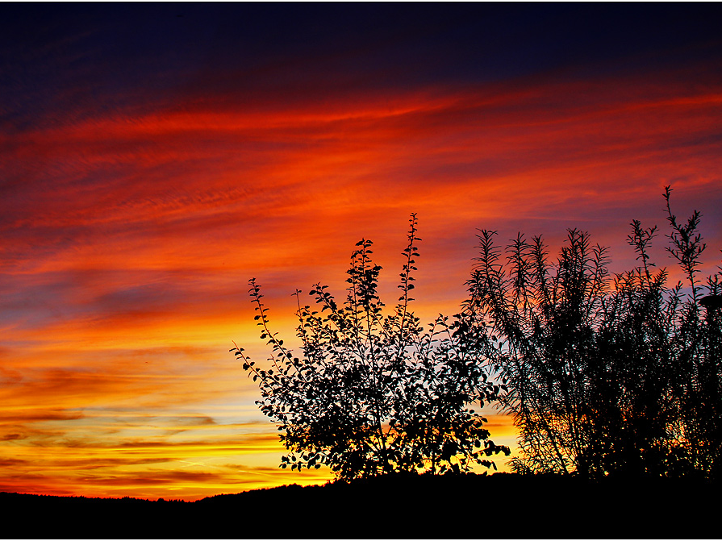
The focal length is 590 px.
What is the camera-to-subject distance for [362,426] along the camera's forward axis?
10945mm

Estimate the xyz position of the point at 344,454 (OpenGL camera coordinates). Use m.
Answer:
(-0.31, -3.38, -10.85)

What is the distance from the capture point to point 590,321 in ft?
40.8

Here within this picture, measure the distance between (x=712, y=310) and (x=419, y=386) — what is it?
6.54 m

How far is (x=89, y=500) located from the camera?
13.5 meters

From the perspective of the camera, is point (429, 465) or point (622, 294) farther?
point (622, 294)

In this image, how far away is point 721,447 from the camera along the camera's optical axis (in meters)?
12.0

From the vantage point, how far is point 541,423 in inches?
475

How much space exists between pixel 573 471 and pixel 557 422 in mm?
1119

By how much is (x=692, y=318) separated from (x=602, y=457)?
365 cm

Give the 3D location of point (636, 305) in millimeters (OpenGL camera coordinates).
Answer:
(5991, -774, -12789)

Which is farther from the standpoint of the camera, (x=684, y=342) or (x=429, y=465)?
(x=684, y=342)

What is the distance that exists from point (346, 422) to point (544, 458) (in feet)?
14.9

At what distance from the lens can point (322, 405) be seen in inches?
439

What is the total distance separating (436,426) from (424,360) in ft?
4.05

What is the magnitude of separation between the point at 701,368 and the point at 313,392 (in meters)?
7.94

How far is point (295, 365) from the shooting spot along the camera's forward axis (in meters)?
11.7

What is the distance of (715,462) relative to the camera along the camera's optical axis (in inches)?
471

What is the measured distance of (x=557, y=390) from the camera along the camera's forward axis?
12068mm

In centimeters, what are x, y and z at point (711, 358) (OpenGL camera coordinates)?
(714, -179, -1196)

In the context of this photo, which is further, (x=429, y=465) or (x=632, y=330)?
(x=632, y=330)
